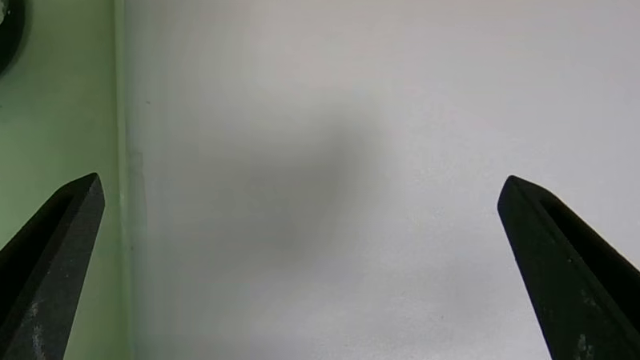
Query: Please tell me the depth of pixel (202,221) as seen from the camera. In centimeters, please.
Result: approximately 21.5 cm
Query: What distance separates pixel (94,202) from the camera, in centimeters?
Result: approximately 11.6 cm
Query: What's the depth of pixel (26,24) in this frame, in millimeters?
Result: approximately 214 mm
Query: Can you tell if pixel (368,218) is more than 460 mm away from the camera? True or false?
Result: false
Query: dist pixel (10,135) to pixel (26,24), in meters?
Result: approximately 0.048 m
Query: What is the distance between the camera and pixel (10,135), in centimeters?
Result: approximately 20.8 cm
